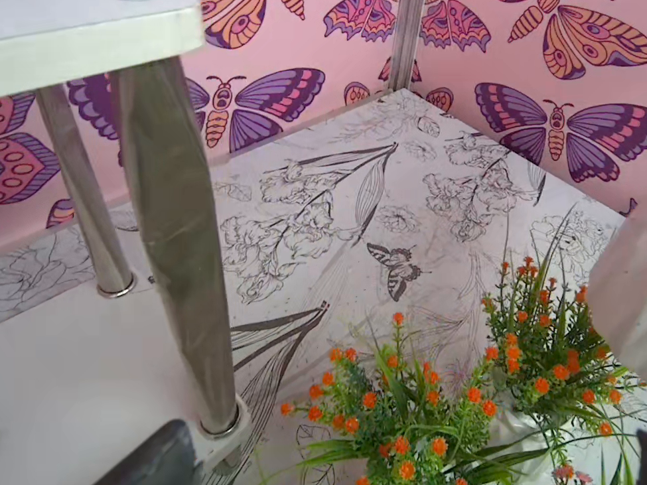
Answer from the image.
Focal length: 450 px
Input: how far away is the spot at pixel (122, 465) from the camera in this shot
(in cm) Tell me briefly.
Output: The spot at pixel (122, 465) is at a depth of 9.2 centimetres.
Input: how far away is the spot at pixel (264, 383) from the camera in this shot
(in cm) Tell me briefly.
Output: The spot at pixel (264, 383) is at a depth of 45.8 centimetres.
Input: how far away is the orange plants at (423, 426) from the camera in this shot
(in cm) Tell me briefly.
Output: The orange plants at (423, 426) is at a depth of 25.9 centimetres.
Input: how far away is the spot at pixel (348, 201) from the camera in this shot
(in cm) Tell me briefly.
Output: The spot at pixel (348, 201) is at a depth of 63.7 centimetres.
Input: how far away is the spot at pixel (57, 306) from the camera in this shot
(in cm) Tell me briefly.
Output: The spot at pixel (57, 306) is at a depth of 43.8 centimetres.
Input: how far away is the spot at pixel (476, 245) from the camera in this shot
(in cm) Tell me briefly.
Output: The spot at pixel (476, 245) is at a depth of 58.5 centimetres.
